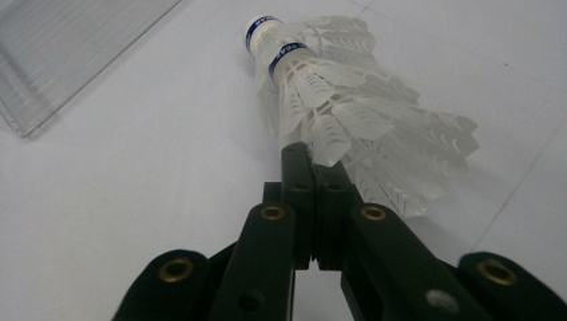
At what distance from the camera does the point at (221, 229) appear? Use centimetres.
Depth: 14.8 cm.
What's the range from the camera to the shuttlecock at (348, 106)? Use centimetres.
Approximately 10.3 cm.
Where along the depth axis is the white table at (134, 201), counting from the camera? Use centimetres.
Estimated at 16.5 cm.
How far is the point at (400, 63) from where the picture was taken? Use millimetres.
164 mm.
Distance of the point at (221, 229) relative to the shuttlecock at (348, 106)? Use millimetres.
Looks like 89 mm.
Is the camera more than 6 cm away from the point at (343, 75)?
Yes
